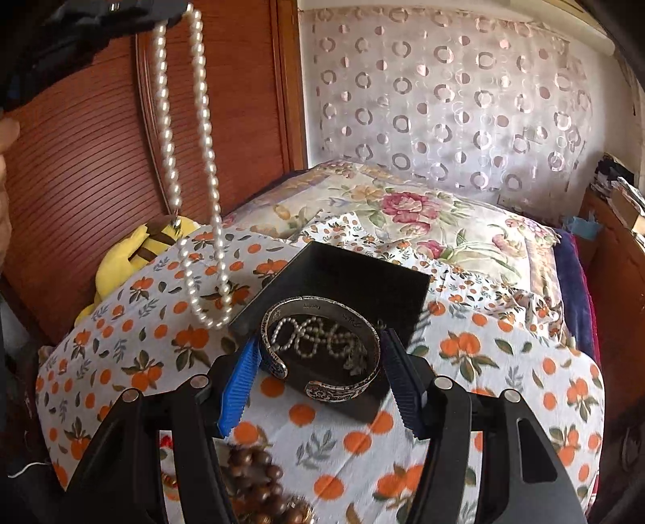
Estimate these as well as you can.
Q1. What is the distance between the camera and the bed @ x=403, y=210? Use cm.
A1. Approx. 98.2 centimeters

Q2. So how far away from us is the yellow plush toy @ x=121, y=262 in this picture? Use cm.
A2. Approx. 43.7 centimeters

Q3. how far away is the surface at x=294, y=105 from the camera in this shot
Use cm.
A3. Approx. 178.9 centimeters

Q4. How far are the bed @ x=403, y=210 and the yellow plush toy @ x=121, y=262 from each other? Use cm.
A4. Approx. 100.3 centimeters

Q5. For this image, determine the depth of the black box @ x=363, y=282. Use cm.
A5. Approx. 24.6 centimeters

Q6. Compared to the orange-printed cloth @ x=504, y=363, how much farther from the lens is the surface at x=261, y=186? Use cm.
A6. Approx. 99.3 centimeters

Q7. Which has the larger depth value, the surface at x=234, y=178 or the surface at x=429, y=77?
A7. The surface at x=429, y=77

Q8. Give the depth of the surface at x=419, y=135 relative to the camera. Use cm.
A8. Approx. 159.7 centimeters

